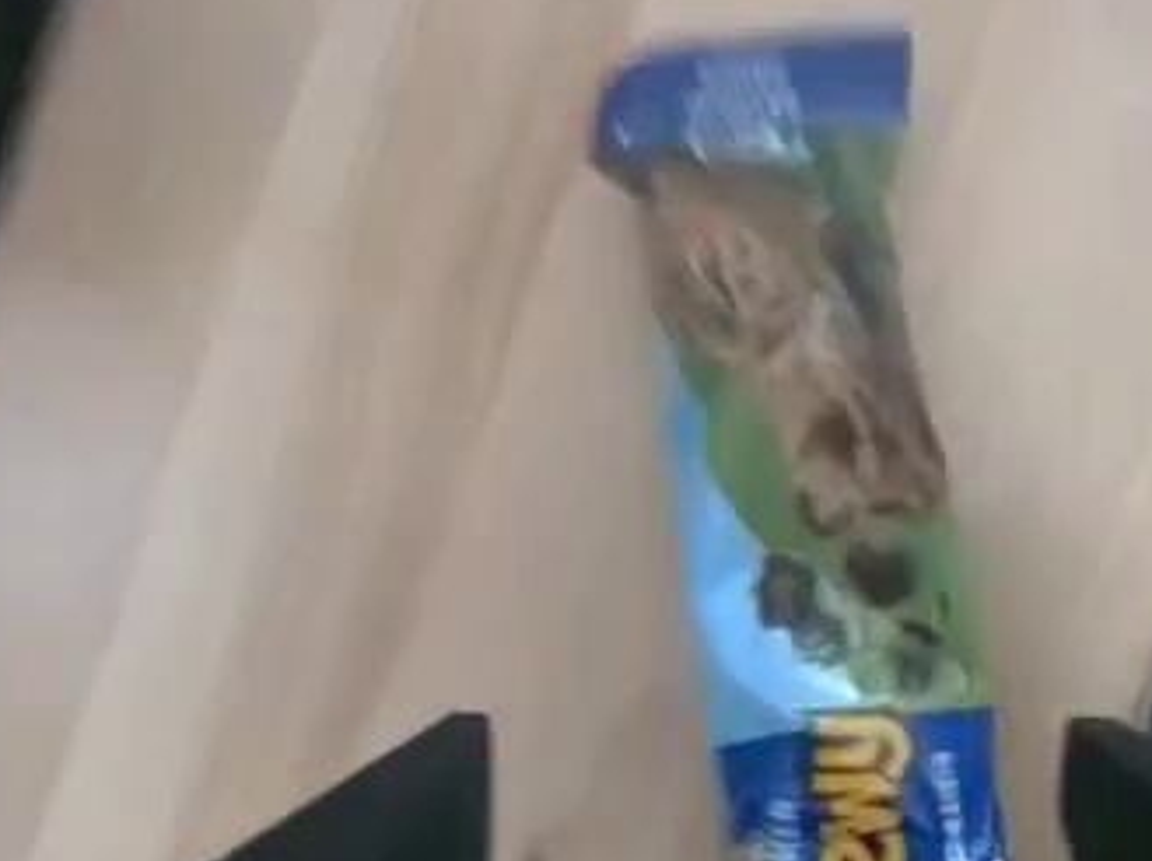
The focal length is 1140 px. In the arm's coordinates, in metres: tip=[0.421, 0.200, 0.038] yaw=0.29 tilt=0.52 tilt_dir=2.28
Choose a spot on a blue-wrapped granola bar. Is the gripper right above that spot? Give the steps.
Blue-wrapped granola bar: at (838, 642)
Where the gripper would land: (806, 787)
Error right in the image ≈ 0.004 m
Error up in the image ≈ 0.017 m
Image right, in the arm's axes = (cos(yaw), sin(yaw)) = (cos(0.29), sin(0.29)) = (0.958, 0.286)
Image up, in the arm's axes = (-sin(yaw), cos(yaw)) = (-0.286, 0.958)
Move = error right · image right + error up · image up = 0.004 · (0.958, 0.286) + 0.017 · (-0.286, 0.958) = (-0.001, 0.017) m
New position = tip + move = (0.421, 0.200) + (-0.001, 0.017) = (0.420, 0.217) m
Distance to move = √((-0.001)² + 0.017²) = 0.017 m
Lined up (within 0.02 m)? 0.017 < 0.02, so yes
